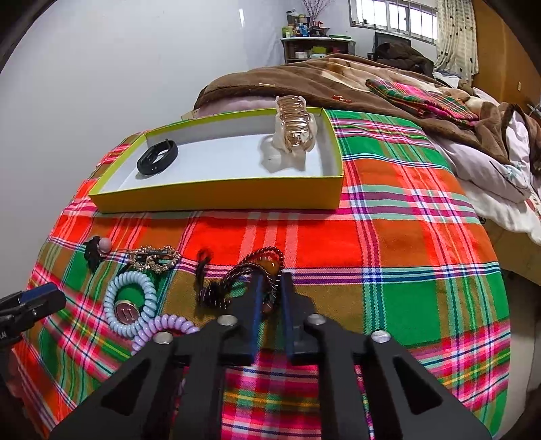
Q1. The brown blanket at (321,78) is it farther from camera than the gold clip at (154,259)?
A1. Yes.

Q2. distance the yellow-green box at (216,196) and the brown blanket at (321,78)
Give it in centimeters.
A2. I get 57.1 centimeters.

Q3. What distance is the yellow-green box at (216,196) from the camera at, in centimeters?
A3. It's 16.1 centimeters away.

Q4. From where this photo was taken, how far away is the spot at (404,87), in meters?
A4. That's 0.510 meters.

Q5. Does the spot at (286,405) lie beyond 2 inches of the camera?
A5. Yes.

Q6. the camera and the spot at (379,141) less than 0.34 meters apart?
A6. Yes.

